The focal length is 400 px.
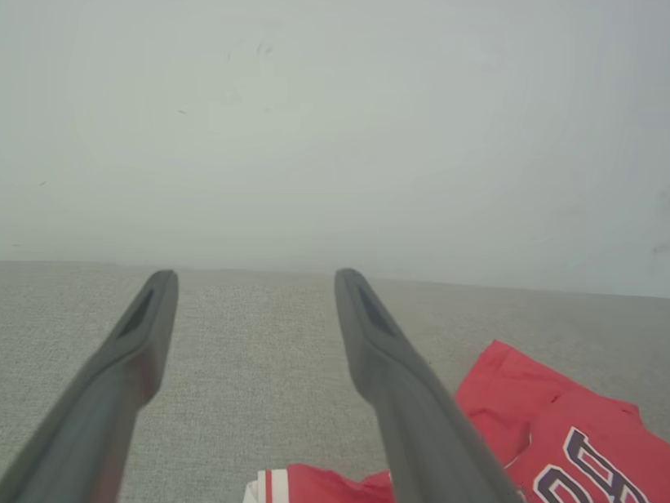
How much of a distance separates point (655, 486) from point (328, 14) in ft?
1.814

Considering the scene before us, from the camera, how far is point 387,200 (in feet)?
2.119

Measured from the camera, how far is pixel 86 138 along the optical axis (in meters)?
0.516

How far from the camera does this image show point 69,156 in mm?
521

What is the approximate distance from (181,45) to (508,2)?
0.436 m

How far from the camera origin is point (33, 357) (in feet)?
0.938

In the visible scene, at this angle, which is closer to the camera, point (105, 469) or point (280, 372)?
point (105, 469)

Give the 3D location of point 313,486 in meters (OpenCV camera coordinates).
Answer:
(-0.012, 0.136, 0.229)

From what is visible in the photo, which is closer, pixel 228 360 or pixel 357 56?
pixel 228 360

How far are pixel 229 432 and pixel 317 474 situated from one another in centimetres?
6.7

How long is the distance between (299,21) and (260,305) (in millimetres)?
371

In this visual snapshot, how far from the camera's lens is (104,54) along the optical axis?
0.477 m

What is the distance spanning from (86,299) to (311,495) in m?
0.294

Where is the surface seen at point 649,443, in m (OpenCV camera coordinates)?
(0.202, 0.124, 0.279)

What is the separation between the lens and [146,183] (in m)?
0.560

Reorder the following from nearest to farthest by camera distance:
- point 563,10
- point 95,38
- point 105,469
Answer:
1. point 105,469
2. point 95,38
3. point 563,10

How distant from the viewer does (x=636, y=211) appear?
29.28 inches

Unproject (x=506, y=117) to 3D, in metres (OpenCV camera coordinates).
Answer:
(0.248, -0.197, 0.626)

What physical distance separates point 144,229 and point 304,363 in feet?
1.285

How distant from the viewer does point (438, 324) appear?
0.434 m

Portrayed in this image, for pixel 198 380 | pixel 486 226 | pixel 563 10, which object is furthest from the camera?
pixel 486 226

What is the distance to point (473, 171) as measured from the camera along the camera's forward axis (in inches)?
25.75

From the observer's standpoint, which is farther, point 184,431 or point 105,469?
point 184,431
